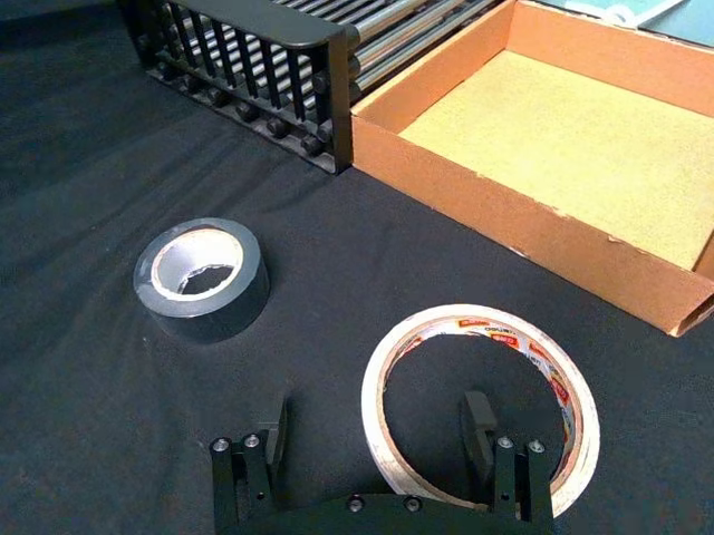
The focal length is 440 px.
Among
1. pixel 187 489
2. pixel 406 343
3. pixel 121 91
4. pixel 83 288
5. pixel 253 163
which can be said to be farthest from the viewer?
pixel 121 91

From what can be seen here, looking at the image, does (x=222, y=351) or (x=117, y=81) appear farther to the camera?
(x=117, y=81)

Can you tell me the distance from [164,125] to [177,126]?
1.1 centimetres

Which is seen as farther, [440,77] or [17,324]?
[440,77]

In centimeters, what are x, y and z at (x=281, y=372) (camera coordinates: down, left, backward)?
(4.4, 3.5, -19.5)

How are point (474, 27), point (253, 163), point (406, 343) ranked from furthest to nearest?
point (474, 27) > point (253, 163) > point (406, 343)

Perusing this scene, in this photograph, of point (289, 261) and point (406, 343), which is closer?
point (406, 343)

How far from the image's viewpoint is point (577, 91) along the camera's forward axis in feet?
1.069

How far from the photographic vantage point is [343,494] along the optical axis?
0.165 m

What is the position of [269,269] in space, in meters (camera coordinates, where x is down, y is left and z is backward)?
(-0.003, 0.047, -0.231)

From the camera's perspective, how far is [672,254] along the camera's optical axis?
0.230 meters

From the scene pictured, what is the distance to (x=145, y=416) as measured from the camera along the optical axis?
18.5cm

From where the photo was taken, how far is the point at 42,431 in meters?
0.183

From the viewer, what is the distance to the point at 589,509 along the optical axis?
15.8 centimetres

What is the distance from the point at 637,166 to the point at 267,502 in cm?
28.2

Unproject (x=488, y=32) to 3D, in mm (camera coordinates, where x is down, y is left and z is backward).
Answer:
(-184, -98, -332)

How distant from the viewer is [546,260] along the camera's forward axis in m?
0.221

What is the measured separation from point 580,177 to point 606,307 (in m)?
0.097

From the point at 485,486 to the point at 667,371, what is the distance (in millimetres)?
104

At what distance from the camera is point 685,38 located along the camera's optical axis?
14.80 inches

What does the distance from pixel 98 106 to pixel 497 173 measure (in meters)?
0.300

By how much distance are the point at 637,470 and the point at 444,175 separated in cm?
15.5

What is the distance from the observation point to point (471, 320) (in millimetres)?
202
